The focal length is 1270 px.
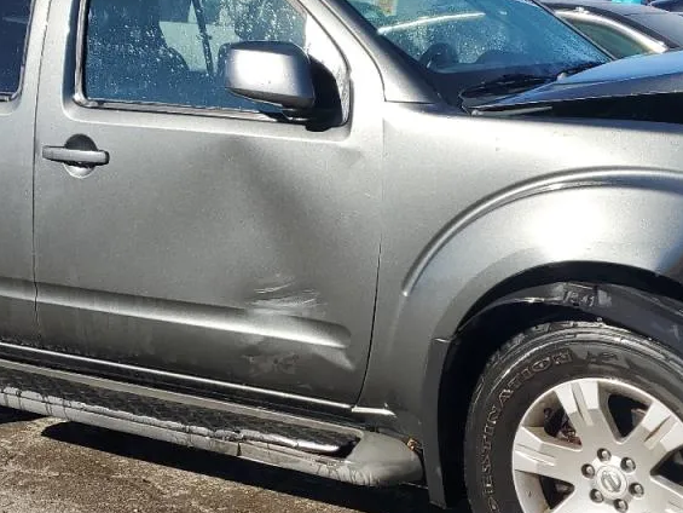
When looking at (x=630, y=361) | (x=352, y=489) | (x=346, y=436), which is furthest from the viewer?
(x=352, y=489)

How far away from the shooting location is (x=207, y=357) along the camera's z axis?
3.96 metres

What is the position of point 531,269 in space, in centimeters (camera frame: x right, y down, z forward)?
(50, 3, 333)

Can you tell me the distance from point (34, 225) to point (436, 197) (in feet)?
4.84

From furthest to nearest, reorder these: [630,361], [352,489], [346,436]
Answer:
[352,489] > [346,436] > [630,361]

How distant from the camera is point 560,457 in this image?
3339 mm

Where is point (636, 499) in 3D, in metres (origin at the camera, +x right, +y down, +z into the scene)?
(0.75, 0.62, 3.26)

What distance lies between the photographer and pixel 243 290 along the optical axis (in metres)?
3.84

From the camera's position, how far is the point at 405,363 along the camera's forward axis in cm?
359

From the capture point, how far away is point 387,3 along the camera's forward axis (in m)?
4.03

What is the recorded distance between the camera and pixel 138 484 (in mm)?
4481

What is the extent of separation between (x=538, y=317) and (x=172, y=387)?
1.31 metres

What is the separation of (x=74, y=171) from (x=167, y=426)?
0.89 meters

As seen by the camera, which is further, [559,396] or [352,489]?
[352,489]

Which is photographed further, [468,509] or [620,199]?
[468,509]

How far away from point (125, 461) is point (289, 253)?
1392 millimetres

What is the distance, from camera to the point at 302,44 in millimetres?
3806

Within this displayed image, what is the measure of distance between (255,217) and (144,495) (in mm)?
1184

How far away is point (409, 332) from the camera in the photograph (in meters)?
3.57

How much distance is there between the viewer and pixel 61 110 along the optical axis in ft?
13.7

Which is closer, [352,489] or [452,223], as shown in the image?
[452,223]

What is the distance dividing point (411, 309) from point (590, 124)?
709mm

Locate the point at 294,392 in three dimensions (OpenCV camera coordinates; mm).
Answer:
(-143, 411, 3842)
